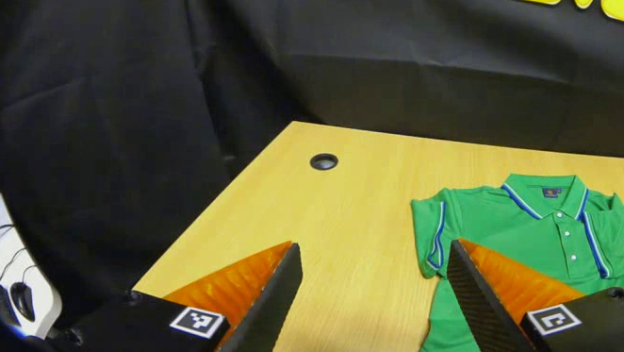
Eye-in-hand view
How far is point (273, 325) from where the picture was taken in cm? 11.4 centimetres
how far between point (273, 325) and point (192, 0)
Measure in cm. 76.6 centimetres
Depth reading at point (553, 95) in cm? 43.3 centimetres
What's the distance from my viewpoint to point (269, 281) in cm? 12.2 centimetres
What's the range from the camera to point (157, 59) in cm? 58.8 centimetres
